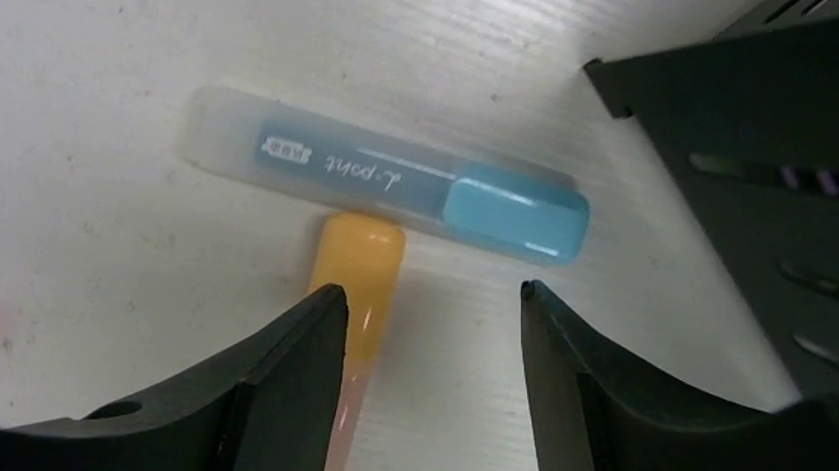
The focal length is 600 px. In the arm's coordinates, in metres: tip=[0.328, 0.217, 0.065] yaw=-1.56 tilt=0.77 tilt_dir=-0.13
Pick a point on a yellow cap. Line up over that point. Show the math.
Yellow cap: at (362, 247)
Going straight down, the gripper lands at: (421, 265)
Offset right in the picture ~ -0.017 m
Offset up in the picture ~ 0.008 m
Picture right, in the arm's axes = (cos(yaw), sin(yaw)) = (cos(-1.56), sin(-1.56)) = (0.011, -1.000)
Picture up, in the arm's axes = (-sin(yaw), cos(yaw)) = (1.000, 0.011)
Move = offset right * picture right + offset up * picture up = -0.017 * (0.011, -1.000) + 0.008 * (1.000, 0.011) = (0.008, 0.017) m
New position = tip + move = (0.328, 0.217) + (0.008, 0.017) = (0.336, 0.234) m
Length of the move = sqrt(0.008**2 + 0.017**2) = 0.019 m
Lined up to begin with (within 0.02 m)? 0.019 < 0.02, so yes
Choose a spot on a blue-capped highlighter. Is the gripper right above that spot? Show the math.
Blue-capped highlighter: at (261, 141)
Going straight down, the gripper lands at: (421, 265)
Offset right in the picture ~ -0.044 m
Offset up in the picture ~ 0.038 m
Picture right, in the arm's axes = (cos(yaw), sin(yaw)) = (cos(-1.56), sin(-1.56)) = (0.011, -1.000)
Picture up, in the arm's axes = (-sin(yaw), cos(yaw)) = (1.000, 0.011)
Move = offset right * picture right + offset up * picture up = -0.044 * (0.011, -1.000) + 0.038 * (1.000, 0.011) = (0.038, 0.044) m
New position = tip + move = (0.328, 0.217) + (0.038, 0.044) = (0.366, 0.261) m
Length of the move = sqrt(0.038**2 + 0.044**2) = 0.058 m
Lined up (within 0.02 m)? 0.058 >= 0.02, so no
